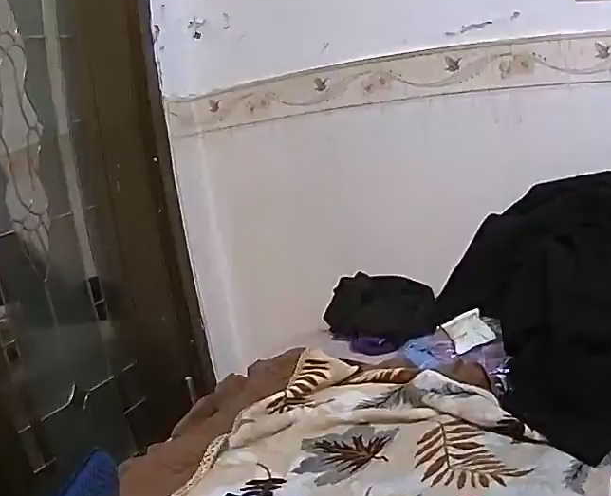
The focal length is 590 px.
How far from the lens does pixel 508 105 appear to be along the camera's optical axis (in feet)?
3.53

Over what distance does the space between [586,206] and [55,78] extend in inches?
42.43

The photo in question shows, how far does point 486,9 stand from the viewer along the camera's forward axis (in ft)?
3.44

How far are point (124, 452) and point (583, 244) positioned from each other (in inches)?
42.66

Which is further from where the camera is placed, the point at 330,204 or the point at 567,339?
the point at 330,204

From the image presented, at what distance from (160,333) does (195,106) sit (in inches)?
22.60

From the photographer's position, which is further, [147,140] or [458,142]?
[147,140]

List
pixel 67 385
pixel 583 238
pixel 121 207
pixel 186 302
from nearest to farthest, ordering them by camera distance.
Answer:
pixel 583 238
pixel 67 385
pixel 121 207
pixel 186 302

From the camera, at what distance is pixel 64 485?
9.1 centimetres

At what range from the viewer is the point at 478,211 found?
1.16 m

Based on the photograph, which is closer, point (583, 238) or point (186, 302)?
point (583, 238)

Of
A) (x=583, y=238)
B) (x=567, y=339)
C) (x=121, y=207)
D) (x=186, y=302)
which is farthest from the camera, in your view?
(x=186, y=302)

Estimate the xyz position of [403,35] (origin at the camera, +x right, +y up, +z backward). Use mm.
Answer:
(197, 445, -1146)

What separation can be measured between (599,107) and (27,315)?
117.8 cm

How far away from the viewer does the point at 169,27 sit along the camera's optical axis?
1.37 meters

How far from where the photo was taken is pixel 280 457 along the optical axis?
0.81m

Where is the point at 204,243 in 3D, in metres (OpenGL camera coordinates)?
(-0.261, 0.013, -1.494)

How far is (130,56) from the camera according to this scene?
1.30 meters

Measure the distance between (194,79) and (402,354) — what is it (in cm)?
88.1

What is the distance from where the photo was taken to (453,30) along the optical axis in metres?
1.09

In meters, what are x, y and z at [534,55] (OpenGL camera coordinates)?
(0.435, 0.380, -1.024)

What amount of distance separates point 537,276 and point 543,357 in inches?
5.63

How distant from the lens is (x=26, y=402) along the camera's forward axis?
1040mm
